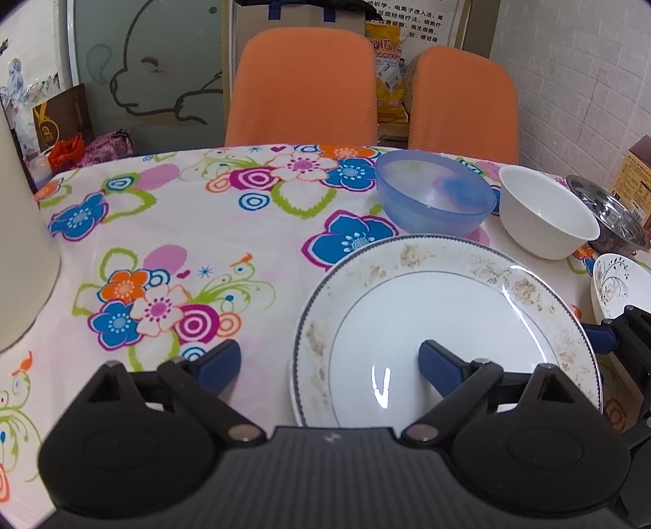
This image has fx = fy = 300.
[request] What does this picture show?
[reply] A black gripper with blue-tipped fingers reaches over a table set with a plate and several bowls, with two orange chairs behind it.
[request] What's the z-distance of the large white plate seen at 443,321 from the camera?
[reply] It's roughly 17.1 cm from the lens.
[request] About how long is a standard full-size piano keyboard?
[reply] About 1.2 metres
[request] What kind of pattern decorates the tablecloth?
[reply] It has a colourful pattern of flowers, swirls and circles on a pale background.
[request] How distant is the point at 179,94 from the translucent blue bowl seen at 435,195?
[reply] About 127.2 cm, straight-line.
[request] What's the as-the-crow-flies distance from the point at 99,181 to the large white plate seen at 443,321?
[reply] I'd say 37.9 cm.
